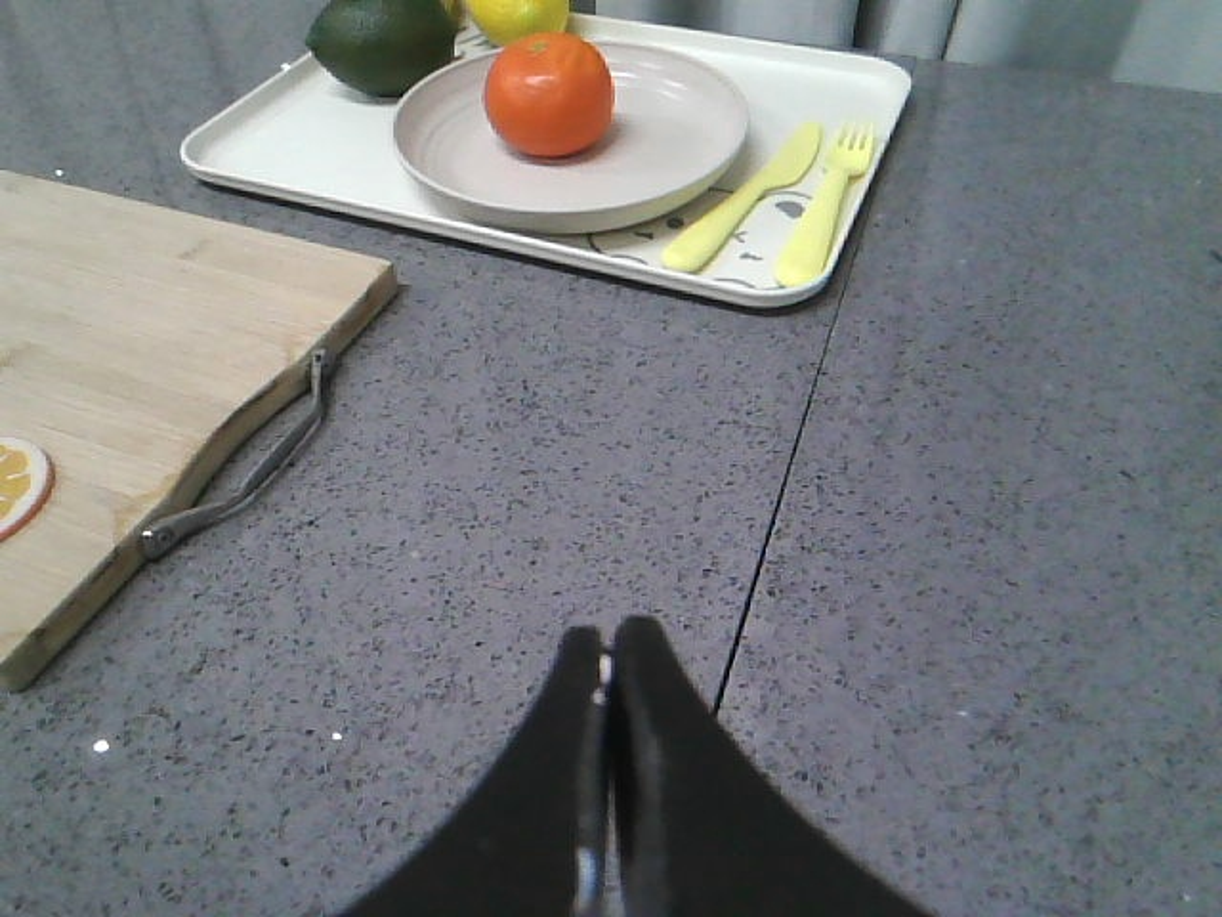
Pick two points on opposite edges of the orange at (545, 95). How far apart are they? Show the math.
Actual size ≈ 7.1 cm
Edges: (484, 95), (613, 95)
Size in the image = 613 - 484 = 129 px
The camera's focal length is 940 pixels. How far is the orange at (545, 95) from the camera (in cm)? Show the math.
Distance from the camera = focal length × actual size / size in the image = 940 × 7.1 / 129 = 51.7 cm
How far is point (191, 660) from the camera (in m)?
0.32
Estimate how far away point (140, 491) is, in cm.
35.1
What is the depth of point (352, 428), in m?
0.40
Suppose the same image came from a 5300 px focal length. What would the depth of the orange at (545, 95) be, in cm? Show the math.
Distance from the camera = focal length × actual size / size in the image = 5300 × 7.1 / 129 = 291.7 cm
